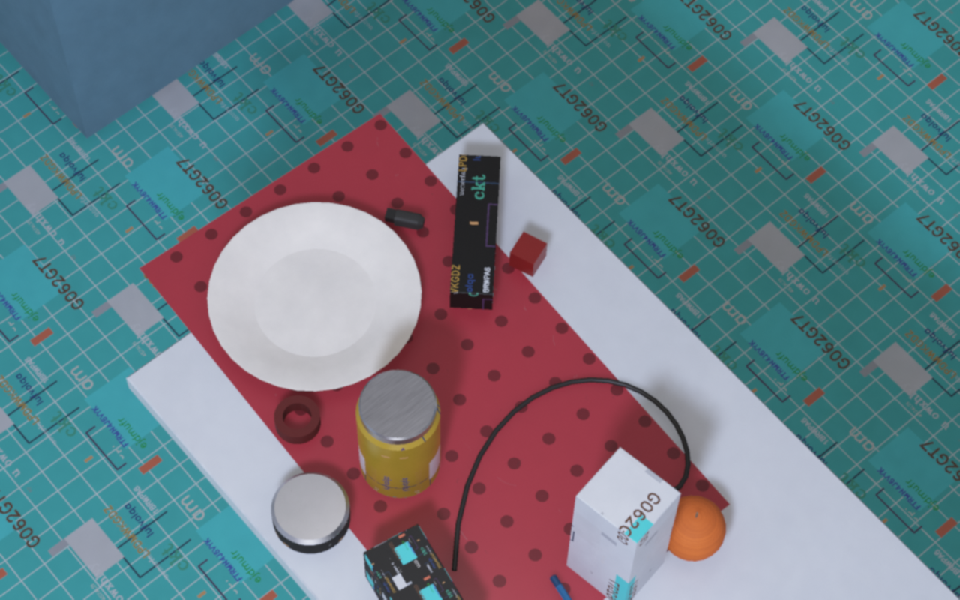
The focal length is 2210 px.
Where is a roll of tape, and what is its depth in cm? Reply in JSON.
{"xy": [293, 406], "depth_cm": 245.7}
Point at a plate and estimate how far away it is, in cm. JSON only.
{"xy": [314, 296], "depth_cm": 253.2}
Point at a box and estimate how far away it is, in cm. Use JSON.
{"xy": [622, 526], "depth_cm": 220.0}
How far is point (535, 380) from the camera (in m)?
2.49
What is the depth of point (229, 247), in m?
2.54
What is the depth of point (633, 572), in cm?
227.6
